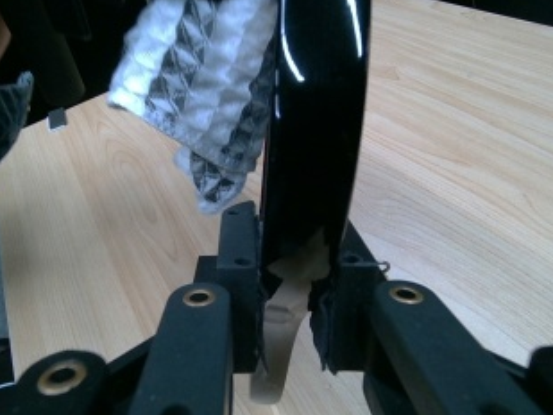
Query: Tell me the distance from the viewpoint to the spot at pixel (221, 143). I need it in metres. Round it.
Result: The spot at pixel (221, 143) sits about 0.14 m away.
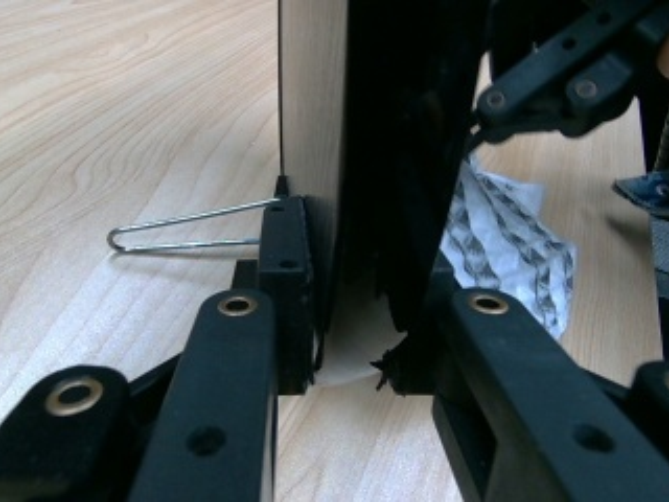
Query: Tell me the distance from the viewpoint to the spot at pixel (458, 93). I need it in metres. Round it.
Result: The spot at pixel (458, 93) sits about 0.06 m away.
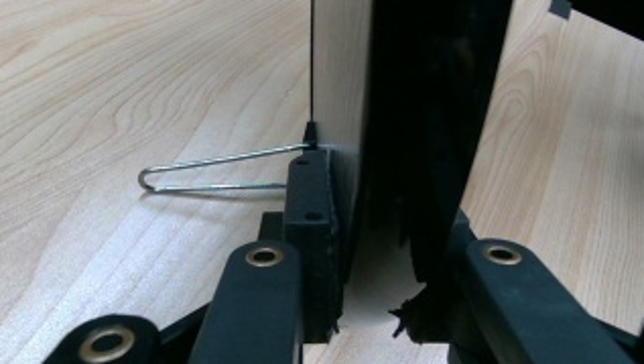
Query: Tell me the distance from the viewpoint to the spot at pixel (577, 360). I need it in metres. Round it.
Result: The spot at pixel (577, 360) sits about 0.05 m away.
